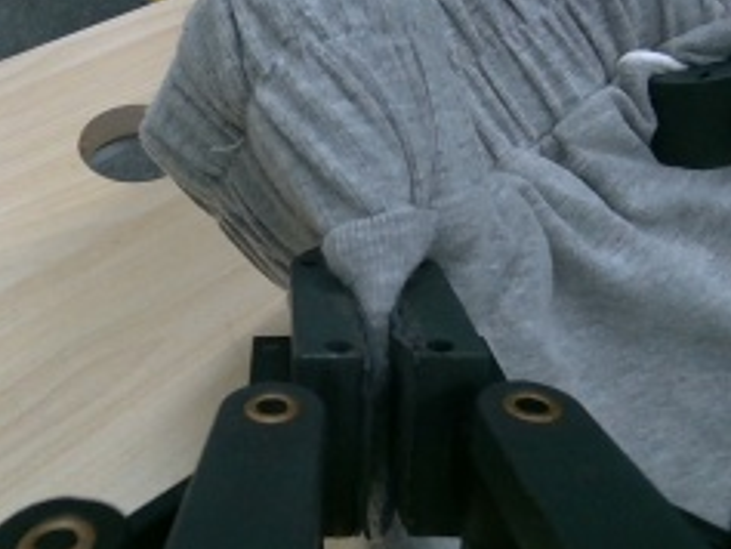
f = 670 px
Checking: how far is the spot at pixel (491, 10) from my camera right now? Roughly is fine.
17 cm
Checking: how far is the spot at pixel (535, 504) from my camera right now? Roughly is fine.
6 cm
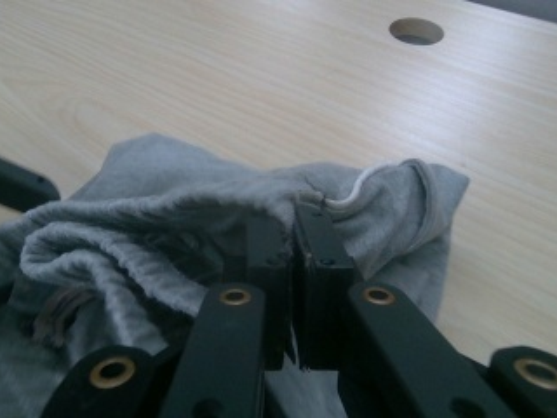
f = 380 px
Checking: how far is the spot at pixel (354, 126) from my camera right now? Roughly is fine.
29 cm
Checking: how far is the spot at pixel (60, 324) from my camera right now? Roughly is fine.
18 cm
